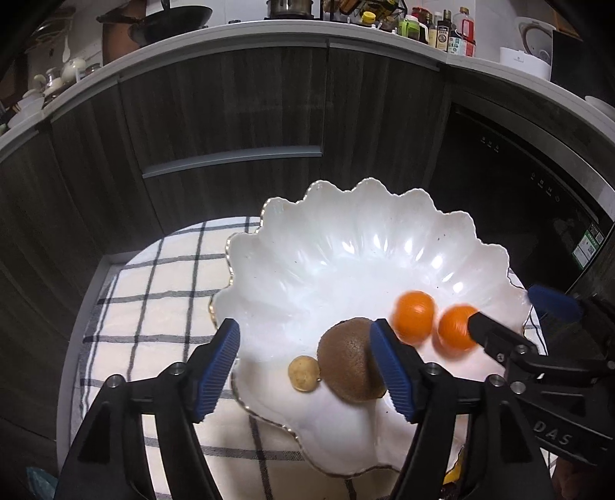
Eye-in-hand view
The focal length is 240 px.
1. What depth would a depth sensor at the camera report for the surface at 338,381? (in millimeters) Reply in plain English.
Relative to the camera, the surface at 338,381 sits at a depth of 142mm.
2. What depth would a depth sensor at the camera report for the surface at 277,440? (in millimeters) Reply in plain English.
Relative to the camera, the surface at 277,440 sits at a depth of 144mm.
3. What depth would a depth sensor at the camera report for the surface at 414,343? (in millimeters) Reply in plain English.
Relative to the camera, the surface at 414,343 sits at a depth of 176mm.
4. What depth would a depth sensor at the camera report for the surface at 479,294? (in millimeters) Reply in plain English.
Relative to the camera, the surface at 479,294 sits at a depth of 204mm.
5. What depth would a depth sensor at the camera report for the surface at 203,293? (in millimeters) Reply in plain English.
Relative to the camera, the surface at 203,293 sits at a depth of 237mm.
6. What depth would a depth sensor at the camera report for the surface at 378,283? (in millimeters) Reply in plain English.
Relative to the camera, the surface at 378,283 sits at a depth of 244mm.
7. is the camera less than 300mm away from the surface at 448,193
no
